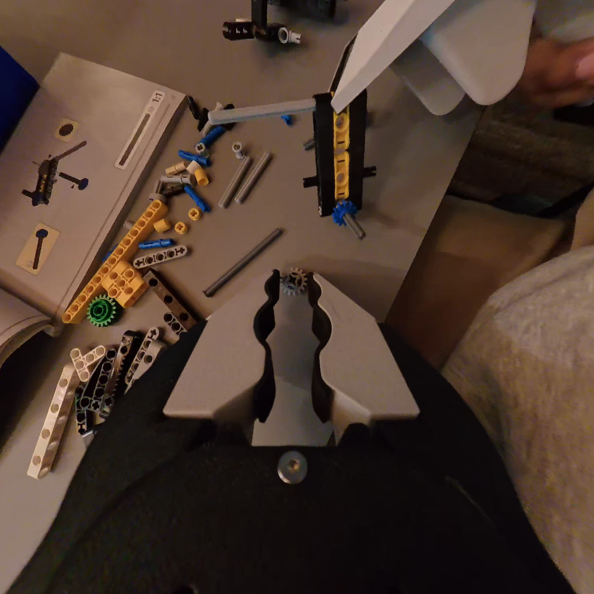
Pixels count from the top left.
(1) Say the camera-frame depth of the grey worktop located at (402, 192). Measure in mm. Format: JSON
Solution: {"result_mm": 156}
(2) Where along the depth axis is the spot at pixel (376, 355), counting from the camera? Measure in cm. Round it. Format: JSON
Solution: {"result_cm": 8}
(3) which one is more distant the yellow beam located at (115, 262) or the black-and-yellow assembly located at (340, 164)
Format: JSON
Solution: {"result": "yellow beam"}
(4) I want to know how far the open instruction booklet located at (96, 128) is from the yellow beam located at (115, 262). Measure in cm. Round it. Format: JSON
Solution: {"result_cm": 11}
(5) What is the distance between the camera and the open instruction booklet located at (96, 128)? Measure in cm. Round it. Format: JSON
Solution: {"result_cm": 19}
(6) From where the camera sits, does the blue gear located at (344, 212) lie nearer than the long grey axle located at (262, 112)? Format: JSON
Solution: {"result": false}
